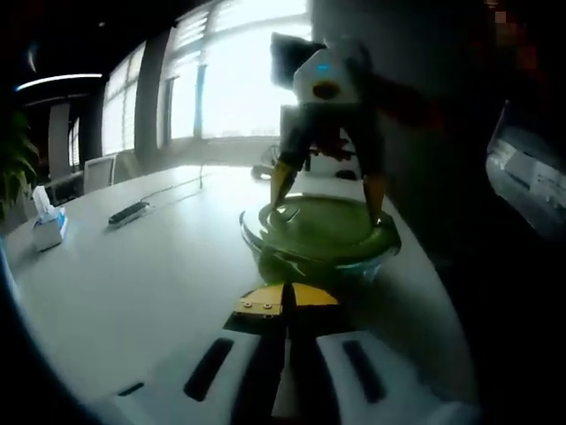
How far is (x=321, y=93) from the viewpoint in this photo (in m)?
0.163

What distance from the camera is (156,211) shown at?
1.227 feet

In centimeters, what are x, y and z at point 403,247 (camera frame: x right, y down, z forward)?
(19.7, 7.2, 27.2)

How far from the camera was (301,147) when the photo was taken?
0.221 meters

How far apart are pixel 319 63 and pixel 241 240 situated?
0.864ft

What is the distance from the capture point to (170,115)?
5.589 feet

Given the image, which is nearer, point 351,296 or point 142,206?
point 351,296

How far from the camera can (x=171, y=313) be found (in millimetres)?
135

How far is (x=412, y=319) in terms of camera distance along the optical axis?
0.443 ft

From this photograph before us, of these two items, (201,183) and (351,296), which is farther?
(201,183)

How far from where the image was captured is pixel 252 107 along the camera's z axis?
1452 mm

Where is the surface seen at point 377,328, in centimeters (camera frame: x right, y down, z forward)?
(8.4, 11.6, 13.5)

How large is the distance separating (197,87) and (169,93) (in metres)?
0.511

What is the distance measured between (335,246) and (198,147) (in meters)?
1.800

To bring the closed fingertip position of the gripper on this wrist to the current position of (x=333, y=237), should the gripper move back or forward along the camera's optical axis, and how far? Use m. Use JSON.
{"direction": "forward", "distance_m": 0.052}

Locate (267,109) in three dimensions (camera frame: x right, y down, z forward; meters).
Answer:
(-0.175, -0.801, 1.425)

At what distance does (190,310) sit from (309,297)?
0.430 ft

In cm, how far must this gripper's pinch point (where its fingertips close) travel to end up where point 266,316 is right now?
4.8

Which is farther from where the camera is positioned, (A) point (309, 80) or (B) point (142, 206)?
(B) point (142, 206)

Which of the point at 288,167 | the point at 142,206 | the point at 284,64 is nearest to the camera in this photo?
the point at 288,167

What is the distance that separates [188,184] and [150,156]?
6.086ft

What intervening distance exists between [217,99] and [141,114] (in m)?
1.307

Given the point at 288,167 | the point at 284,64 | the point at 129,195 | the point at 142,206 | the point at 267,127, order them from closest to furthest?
the point at 288,167 < the point at 142,206 < the point at 129,195 < the point at 284,64 < the point at 267,127

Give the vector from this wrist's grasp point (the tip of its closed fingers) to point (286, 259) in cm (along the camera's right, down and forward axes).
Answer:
(0.1, -1.0, 1.1)

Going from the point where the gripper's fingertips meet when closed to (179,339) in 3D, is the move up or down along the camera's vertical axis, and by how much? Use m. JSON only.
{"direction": "down", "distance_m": 0.066}

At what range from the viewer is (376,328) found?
135 millimetres

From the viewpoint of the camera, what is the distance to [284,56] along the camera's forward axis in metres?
0.744
